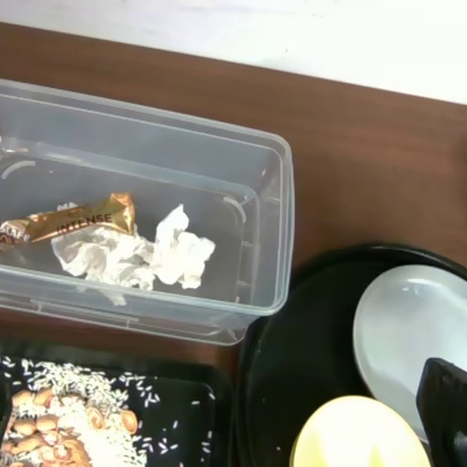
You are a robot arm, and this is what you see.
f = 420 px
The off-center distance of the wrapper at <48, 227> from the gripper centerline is 6.4 inches to the left.
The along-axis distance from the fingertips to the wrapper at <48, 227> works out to 11.6 inches.
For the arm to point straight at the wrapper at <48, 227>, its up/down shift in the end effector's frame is 3.9 inches down.
